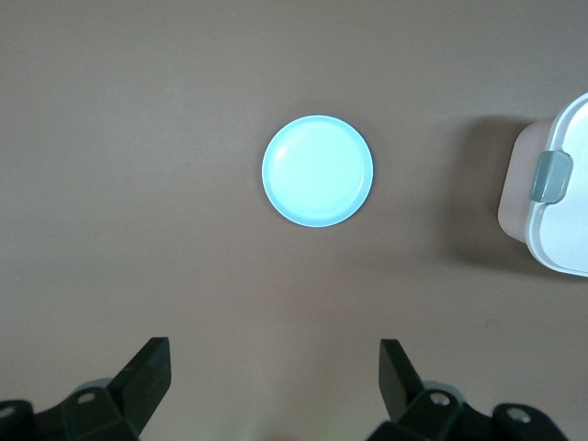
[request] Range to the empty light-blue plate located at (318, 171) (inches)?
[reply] 24.0 inches.
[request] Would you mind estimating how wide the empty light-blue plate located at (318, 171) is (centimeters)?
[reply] 18.7 centimeters.
